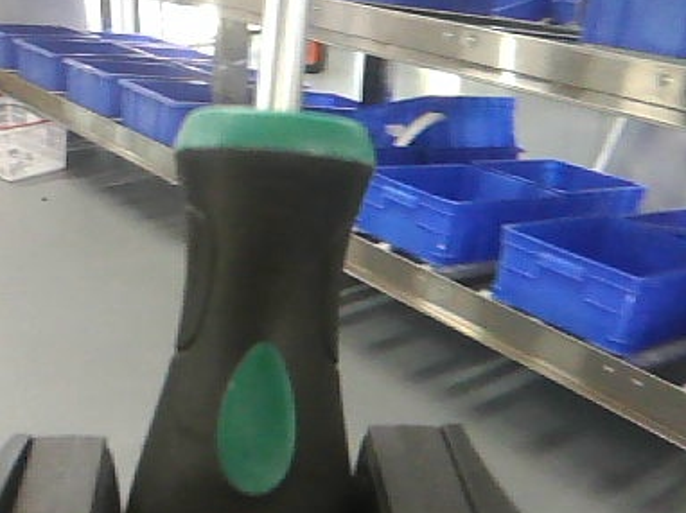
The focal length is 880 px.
Would you say pixel x=45, y=273 sits under 5.3 feet away from the camera? no
Would you say pixel x=78, y=397 sits under 20 feet away from the camera? yes
Would you say pixel x=76, y=341 sits under 3 feet away from the camera? no
Would you say pixel x=406, y=164 sits under 3 feet away from the camera? no
Would you say pixel x=620, y=106 sits under 3 feet away from the camera? no
Would you say pixel x=18, y=235 sits under 6 feet away from the camera? no
Estimate the distance between the camera and pixel x=615, y=74. 5.1 feet
What is the direct line distance between pixel x=620, y=106 and pixel x=78, y=397? 4.4 feet
